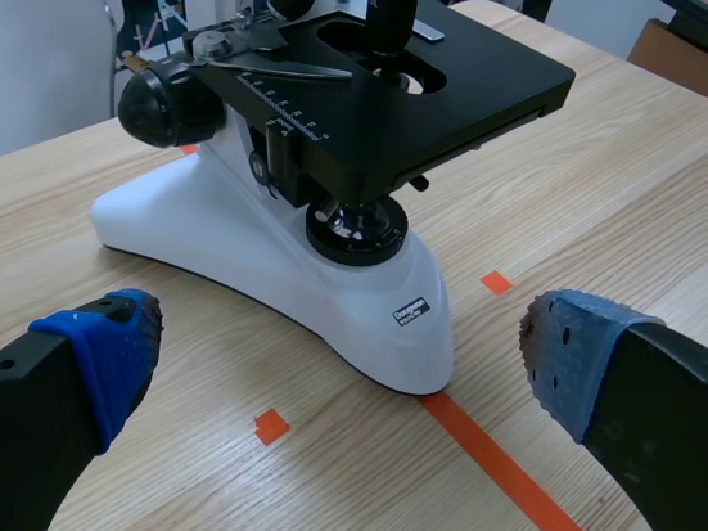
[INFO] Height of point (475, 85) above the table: 18.5 centimeters
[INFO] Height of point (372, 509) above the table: 0.0 centimeters
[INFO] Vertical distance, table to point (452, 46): 18.6 centimeters
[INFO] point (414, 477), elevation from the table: 0.0 centimeters
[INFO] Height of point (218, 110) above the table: 12.8 centimeters
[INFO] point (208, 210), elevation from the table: 5.8 centimeters
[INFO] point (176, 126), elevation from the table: 12.4 centimeters
